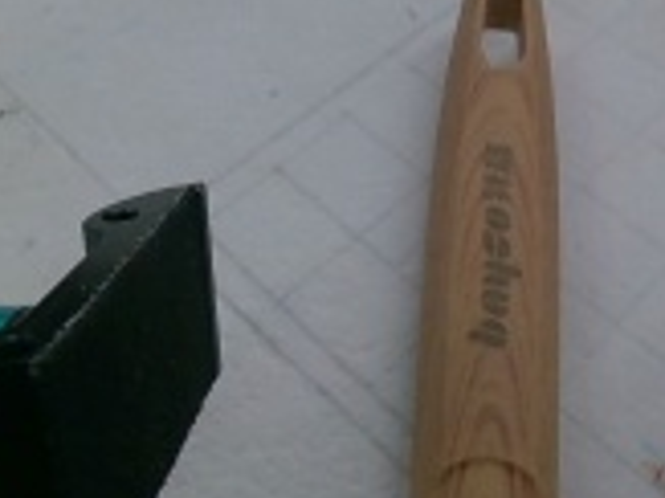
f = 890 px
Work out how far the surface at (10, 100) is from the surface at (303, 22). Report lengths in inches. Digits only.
2.7
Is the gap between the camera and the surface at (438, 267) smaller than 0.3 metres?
Yes.
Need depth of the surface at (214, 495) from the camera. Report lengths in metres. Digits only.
0.152
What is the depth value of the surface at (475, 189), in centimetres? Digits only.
15.7
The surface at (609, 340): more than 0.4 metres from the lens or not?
No.
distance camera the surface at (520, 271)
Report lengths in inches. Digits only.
5.8
